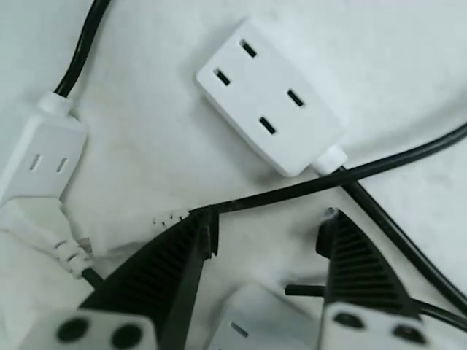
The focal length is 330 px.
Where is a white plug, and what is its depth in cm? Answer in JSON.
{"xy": [257, 89], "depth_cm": 11.0}
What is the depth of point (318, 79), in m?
0.120
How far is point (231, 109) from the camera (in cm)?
11.1
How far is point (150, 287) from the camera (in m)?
0.089
